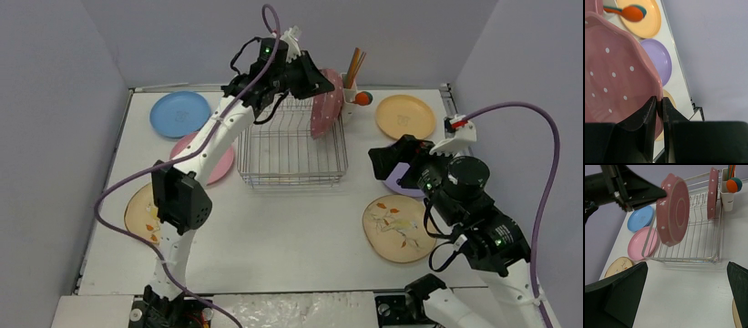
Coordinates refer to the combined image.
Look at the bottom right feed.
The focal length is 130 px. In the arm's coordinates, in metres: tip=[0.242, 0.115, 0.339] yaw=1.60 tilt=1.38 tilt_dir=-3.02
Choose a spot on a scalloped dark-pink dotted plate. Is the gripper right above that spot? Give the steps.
Scalloped dark-pink dotted plate: at (673, 209)
Where the gripper would land: (734, 299)
Gap right in the image ~ -0.066 m
Gap up in the image ~ 0.169 m
Image right, in the arm's axes = (cos(yaw), sin(yaw)) = (cos(1.60), sin(1.60)) = (-0.029, 1.000)
Image up, in the arm's axes = (-sin(yaw), cos(yaw)) = (-1.000, -0.029)
Move = gap right * image right + gap up * image up = -0.066 * (-0.029, 1.000) + 0.169 * (-1.000, -0.029) = (-0.167, -0.071) m
Target = tip + move = (0.242, 0.115) + (-0.167, -0.071) = (0.075, 0.044) m
Length of the move = sqrt((-0.167)**2 + (-0.071)**2) = 0.181 m
Lined up (within 0.02 m)? 0.181 >= 0.02, so no
